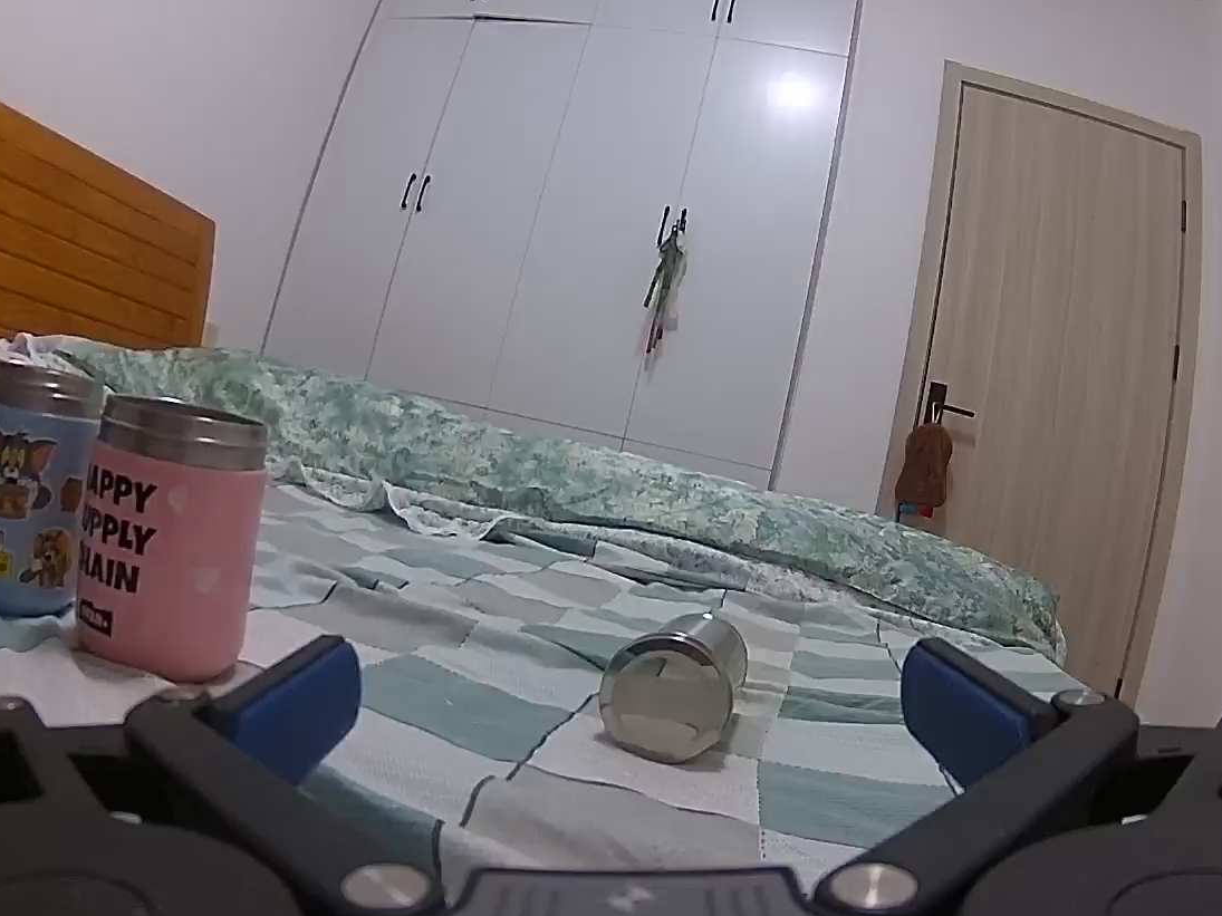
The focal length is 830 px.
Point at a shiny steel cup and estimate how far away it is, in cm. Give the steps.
Pixel: (672, 686)
Edge pixels: (611, 660), (733, 705)
Apparent size = sqrt((733 - 611)^2 + (705 - 660)^2) = 130 px
Actual size: about 6.3 cm
Depth = focal length * actual size / apparent size = 830 * 6.3 / 130 = 40.2 cm
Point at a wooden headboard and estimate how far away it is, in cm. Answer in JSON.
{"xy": [20, 218], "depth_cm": 142.6}
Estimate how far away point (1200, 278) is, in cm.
216.9
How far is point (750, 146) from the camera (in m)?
2.434
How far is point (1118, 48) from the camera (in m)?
2.275
